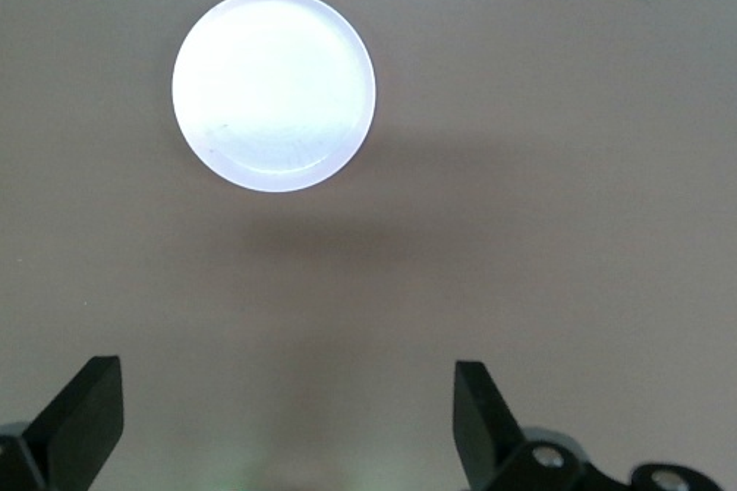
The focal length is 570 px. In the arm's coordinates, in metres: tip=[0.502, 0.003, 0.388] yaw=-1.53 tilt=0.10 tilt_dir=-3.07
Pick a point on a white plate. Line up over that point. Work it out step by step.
White plate: at (273, 85)
Going straight down, the gripper lands at: (313, 144)
Offset right in the image ≈ -0.037 m
Offset up in the image ≈ 0.057 m
Image right, in the arm's axes = (cos(yaw), sin(yaw)) = (cos(-1.53), sin(-1.53)) = (0.041, -0.999)
Image up, in the arm's axes = (-sin(yaw), cos(yaw)) = (0.999, 0.041)
Move = offset right × image right + offset up × image up = -0.037 × (0.041, -0.999) + 0.057 × (0.999, 0.041) = (0.055, 0.039) m
Goal = tip + move = (0.502, 0.003) + (0.055, 0.039) = (0.557, 0.042) m
Distance to move = √(0.055² + 0.039²) = 0.067 m
Lined up already (within 0.02 m)? 0.067 ≥ 0.02, so no
